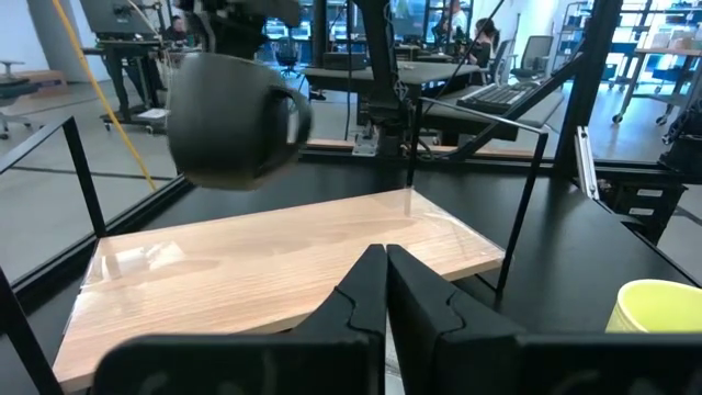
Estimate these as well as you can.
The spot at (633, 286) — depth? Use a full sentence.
From where the picture was taken, the spot at (633, 286) is about 265 millimeters away.
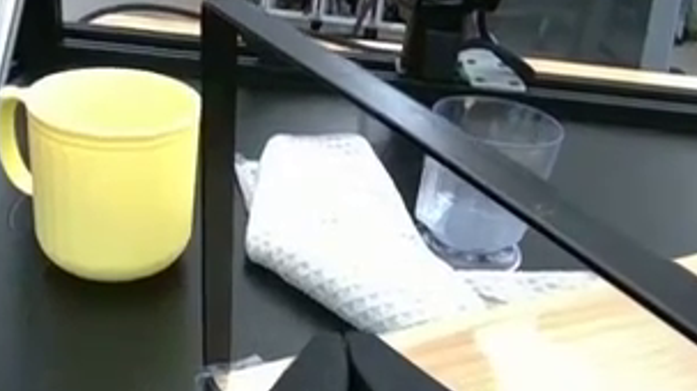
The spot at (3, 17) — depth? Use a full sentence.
From where the picture was taken, the spot at (3, 17) is about 585 millimeters away.
